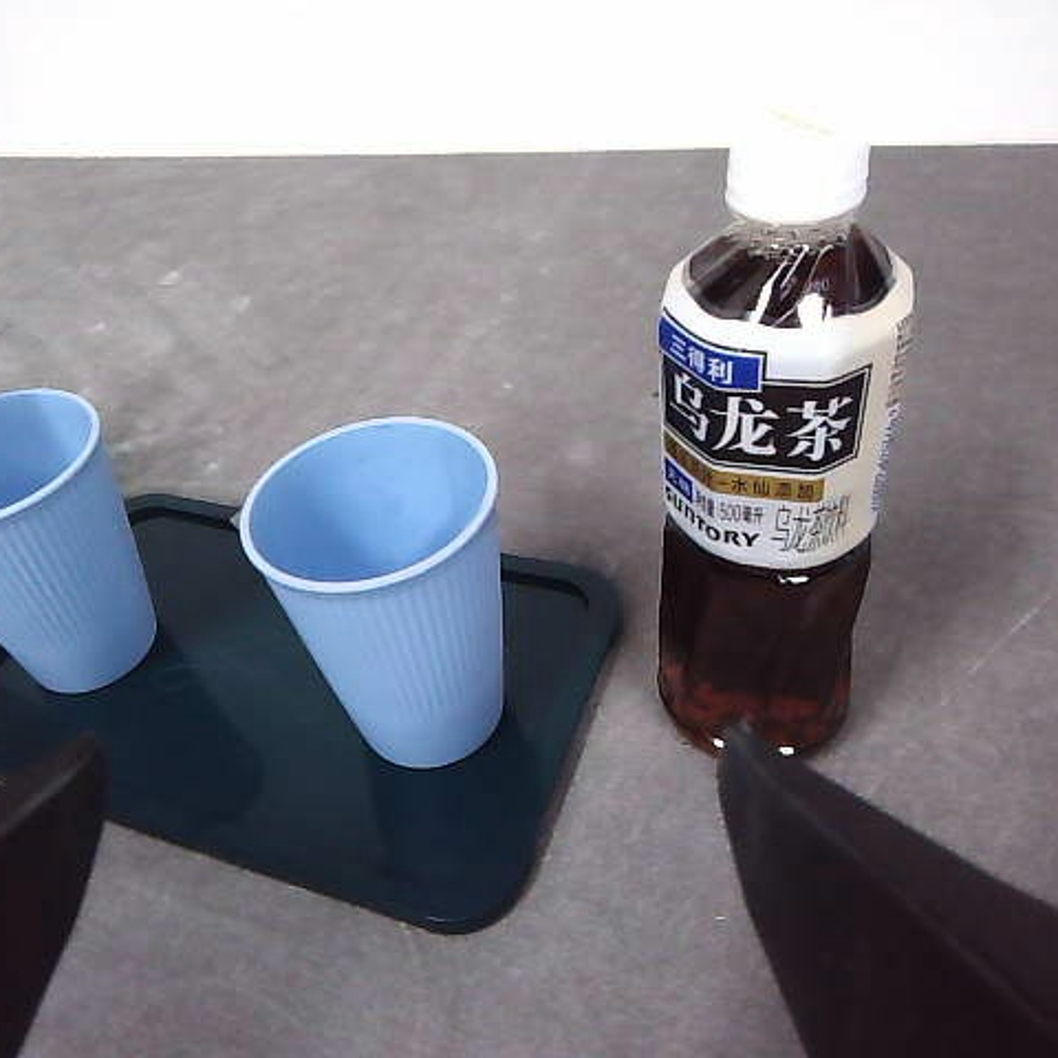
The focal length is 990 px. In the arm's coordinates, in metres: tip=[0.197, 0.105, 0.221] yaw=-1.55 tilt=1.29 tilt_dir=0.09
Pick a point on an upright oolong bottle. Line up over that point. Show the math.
Upright oolong bottle: at (781, 444)
Spot straight below the gripper: below the picture
Offset right in the picture ~ 0.079 m
Offset up in the picture ~ 0.123 m
Picture right, in the arm's axes = (cos(yaw), sin(yaw)) = (cos(-1.55), sin(-1.55)) = (0.021, -1.000)
Picture up, in the arm's axes = (-sin(yaw), cos(yaw)) = (1.000, 0.021)
Move = offset right * picture right + offset up * picture up = 0.079 * (0.021, -1.000) + 0.123 * (1.000, 0.021) = (0.125, -0.076) m
Goal = tip + move = (0.197, 0.105) + (0.125, -0.076) = (0.322, 0.029) m
Length of the move = sqrt(0.125**2 + (-0.076)**2) = 0.146 m
Already lined up (within 0.02 m)? 0.146 >= 0.02, so no
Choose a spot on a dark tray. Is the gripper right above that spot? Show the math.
Dark tray: at (547, 726)
Spot straight below the gripper: below the picture
Offset right in the picture ~ 0.006 m
Offset up in the picture ~ 0.160 m
Picture right, in the arm's axes = (cos(yaw), sin(yaw)) = (cos(-1.55), sin(-1.55)) = (0.021, -1.000)
Picture up, in the arm's axes = (-sin(yaw), cos(yaw)) = (1.000, 0.021)
Move = offset right * picture right + offset up * picture up = 0.006 * (0.021, -1.000) + 0.160 * (1.000, 0.021) = (0.160, -0.003) m
Goal = tip + move = (0.197, 0.105) + (0.160, -0.003) = (0.357, 0.102) m
Length of the move = sqrt(0.160**2 + (-0.003)**2) = 0.160 m
Lined up (within 0.02 m)? 0.160 >= 0.02, so no
